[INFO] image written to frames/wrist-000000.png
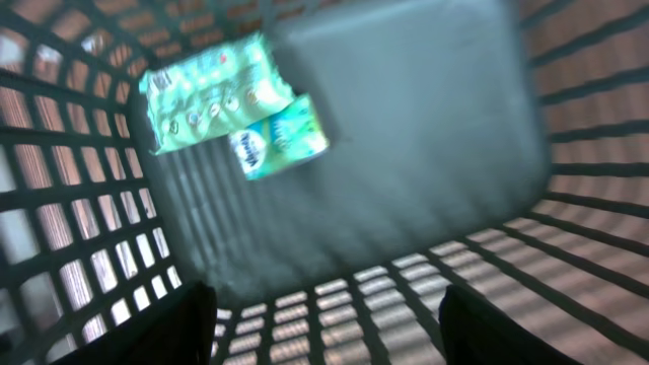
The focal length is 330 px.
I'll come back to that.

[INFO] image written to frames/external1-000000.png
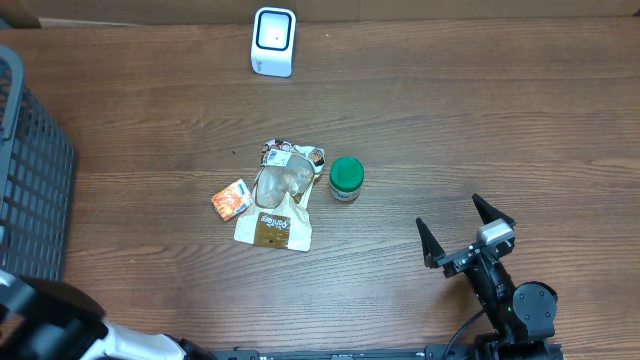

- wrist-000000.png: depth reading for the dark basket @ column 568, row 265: 21.5 centimetres
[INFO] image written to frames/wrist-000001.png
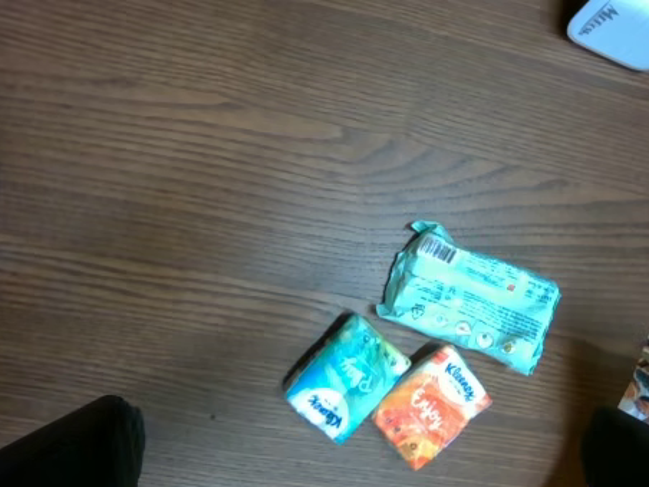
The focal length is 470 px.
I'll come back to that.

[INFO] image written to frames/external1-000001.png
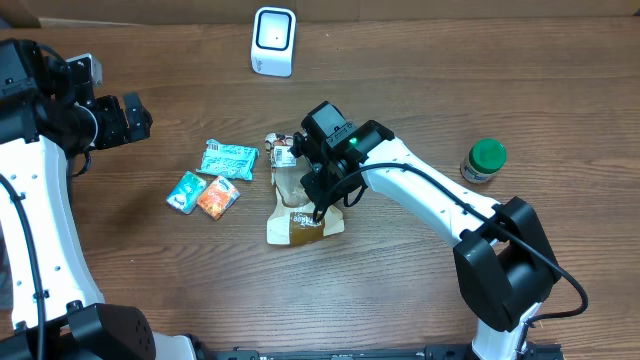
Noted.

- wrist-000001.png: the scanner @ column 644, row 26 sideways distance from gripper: 21.0 centimetres to the right
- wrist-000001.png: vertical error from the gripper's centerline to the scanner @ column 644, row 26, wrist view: 7.7 centimetres up
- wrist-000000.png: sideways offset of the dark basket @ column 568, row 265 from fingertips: 16.1 centimetres to the right
